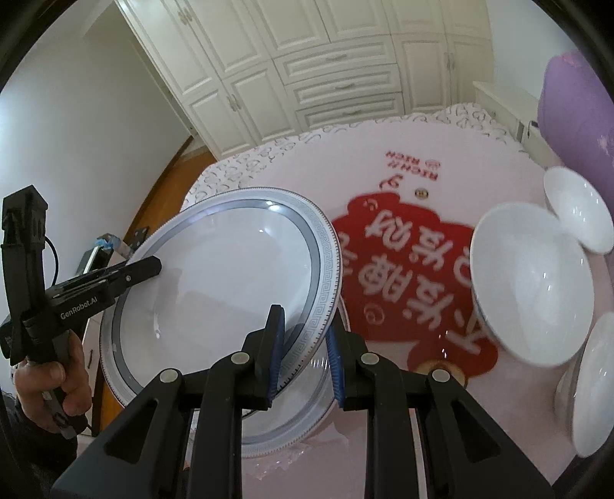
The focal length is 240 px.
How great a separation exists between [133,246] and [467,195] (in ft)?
7.89

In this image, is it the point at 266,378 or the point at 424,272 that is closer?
the point at 266,378

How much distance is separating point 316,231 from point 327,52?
1580 millimetres

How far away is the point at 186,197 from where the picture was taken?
4.238 ft

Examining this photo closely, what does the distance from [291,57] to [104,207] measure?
2.17 metres

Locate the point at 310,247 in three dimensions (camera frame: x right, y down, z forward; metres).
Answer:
(0.006, -0.004, 0.141)

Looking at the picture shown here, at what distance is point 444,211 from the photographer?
0.23 meters

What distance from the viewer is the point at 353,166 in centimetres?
31.3

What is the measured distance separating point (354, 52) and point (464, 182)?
1.45 meters

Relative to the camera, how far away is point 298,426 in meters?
0.12

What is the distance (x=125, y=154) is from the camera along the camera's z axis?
191.9 centimetres

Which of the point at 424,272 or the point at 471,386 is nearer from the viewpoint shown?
the point at 471,386

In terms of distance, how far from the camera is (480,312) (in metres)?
0.11

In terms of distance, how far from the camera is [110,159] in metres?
1.75

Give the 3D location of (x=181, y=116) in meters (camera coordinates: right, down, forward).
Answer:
(-1.661, -1.895, 2.578)

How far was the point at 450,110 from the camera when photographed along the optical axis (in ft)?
3.14

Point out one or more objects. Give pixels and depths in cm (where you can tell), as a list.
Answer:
- matching plate [292,426]: 11.9 cm
- large grey-banded white plate [230,284]: 16.3 cm
- round pink table [345,460]

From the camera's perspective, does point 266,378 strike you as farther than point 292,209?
No
